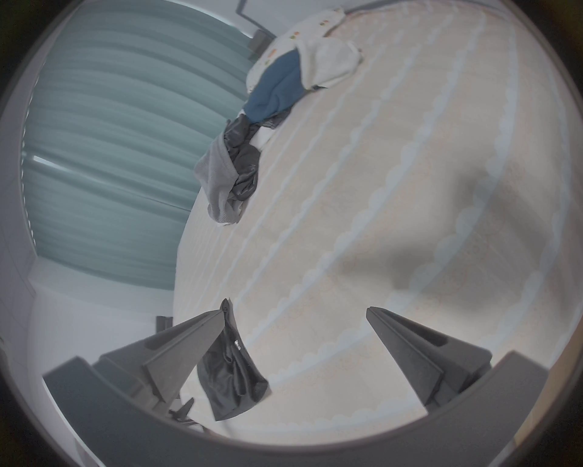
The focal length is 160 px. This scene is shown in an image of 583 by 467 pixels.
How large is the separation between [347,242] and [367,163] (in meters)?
0.090

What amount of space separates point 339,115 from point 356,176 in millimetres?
123

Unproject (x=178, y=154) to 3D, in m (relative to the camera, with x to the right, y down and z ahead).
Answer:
(-0.985, -0.694, 1.101)

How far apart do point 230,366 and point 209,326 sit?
26.2cm

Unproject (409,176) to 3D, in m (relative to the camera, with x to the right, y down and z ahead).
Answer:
(0.108, -0.052, 0.119)

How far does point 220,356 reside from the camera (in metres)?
0.254

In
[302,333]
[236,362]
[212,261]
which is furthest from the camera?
[212,261]

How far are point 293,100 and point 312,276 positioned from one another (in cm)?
37.1

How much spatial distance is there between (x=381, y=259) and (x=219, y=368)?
0.360m

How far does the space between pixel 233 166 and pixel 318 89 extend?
252 millimetres

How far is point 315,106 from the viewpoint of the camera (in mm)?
253

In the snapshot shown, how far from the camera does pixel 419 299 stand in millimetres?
95

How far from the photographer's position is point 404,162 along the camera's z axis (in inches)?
4.87

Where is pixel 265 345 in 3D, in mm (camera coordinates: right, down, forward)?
(-37, 161, 198)

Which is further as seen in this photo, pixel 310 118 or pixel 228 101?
pixel 228 101

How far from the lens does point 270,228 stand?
0.256m

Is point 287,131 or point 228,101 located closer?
point 287,131

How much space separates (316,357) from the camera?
0.140 metres

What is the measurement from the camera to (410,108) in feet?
0.394

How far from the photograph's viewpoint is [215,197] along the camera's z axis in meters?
0.310

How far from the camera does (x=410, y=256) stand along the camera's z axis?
108mm

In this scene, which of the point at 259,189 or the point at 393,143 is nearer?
the point at 393,143

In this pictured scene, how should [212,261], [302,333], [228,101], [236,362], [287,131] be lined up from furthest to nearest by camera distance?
1. [228,101]
2. [212,261]
3. [287,131]
4. [236,362]
5. [302,333]
